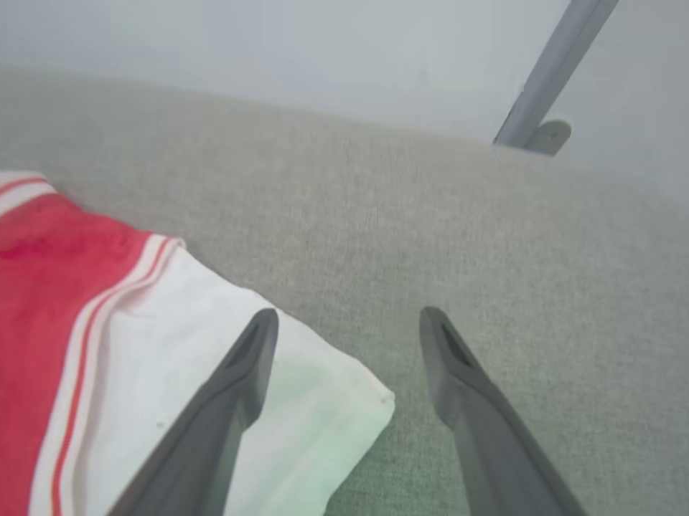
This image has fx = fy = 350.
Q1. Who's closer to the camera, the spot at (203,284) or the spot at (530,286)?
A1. spot at (203,284)

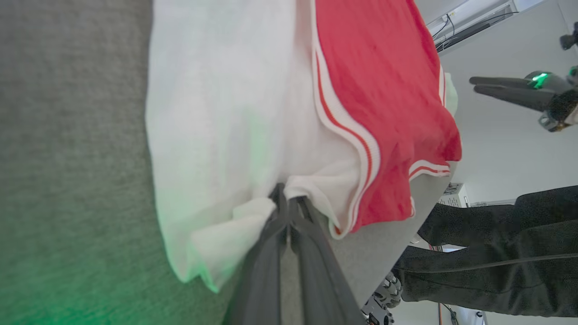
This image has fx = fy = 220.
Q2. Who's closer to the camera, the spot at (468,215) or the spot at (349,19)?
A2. spot at (349,19)

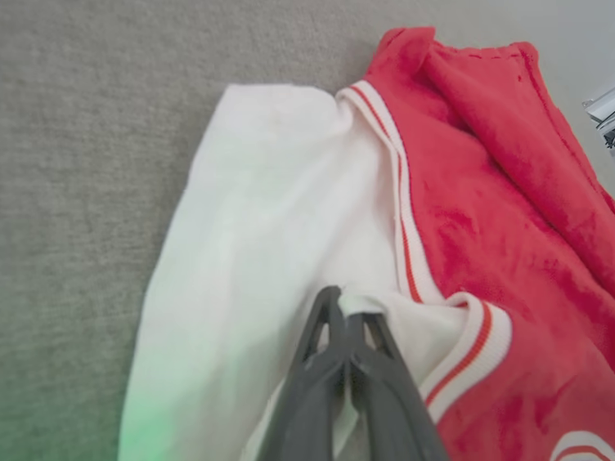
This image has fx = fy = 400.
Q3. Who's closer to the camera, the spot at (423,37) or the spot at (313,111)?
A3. spot at (313,111)

